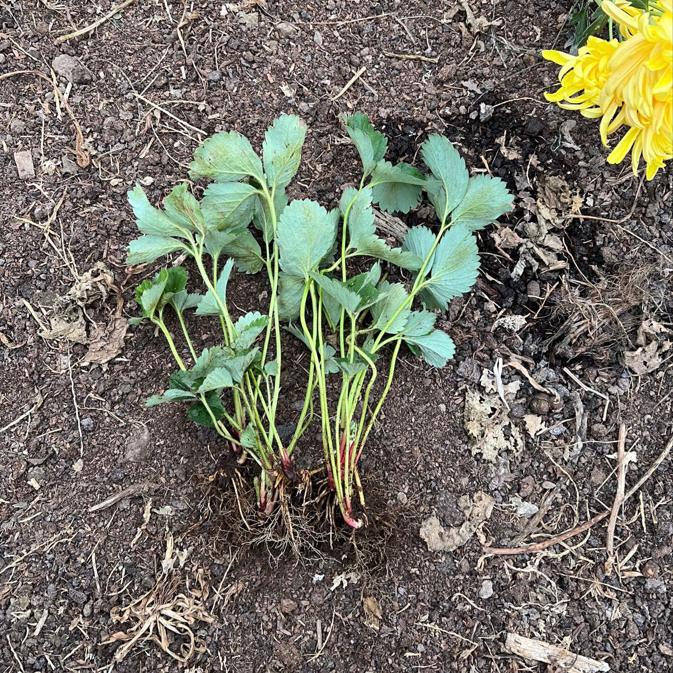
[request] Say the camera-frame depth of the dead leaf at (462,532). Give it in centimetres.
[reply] 63.7 cm
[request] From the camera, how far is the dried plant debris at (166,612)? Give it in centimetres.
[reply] 61.1 cm
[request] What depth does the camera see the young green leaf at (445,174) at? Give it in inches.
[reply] 24.1 in
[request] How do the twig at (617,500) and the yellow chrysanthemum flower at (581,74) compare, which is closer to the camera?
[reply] the yellow chrysanthemum flower
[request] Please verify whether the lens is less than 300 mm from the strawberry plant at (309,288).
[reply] no
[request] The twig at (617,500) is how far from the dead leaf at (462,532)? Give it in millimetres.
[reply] 115 mm
